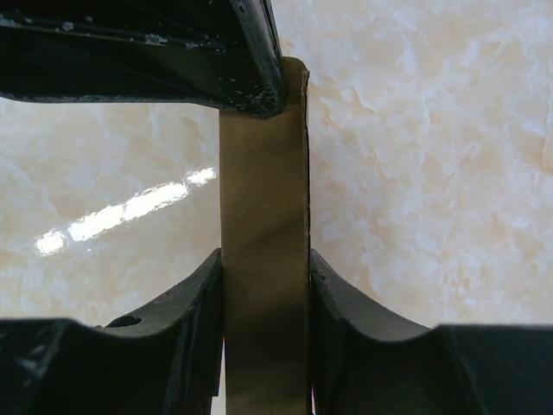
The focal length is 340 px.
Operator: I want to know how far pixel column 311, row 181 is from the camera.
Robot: 26.0 centimetres
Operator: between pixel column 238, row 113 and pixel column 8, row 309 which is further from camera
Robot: pixel column 8, row 309
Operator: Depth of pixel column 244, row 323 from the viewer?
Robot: 12.0 centimetres
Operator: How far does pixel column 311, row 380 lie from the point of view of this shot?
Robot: 11.9 centimetres
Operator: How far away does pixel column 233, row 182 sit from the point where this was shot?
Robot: 11.8 centimetres
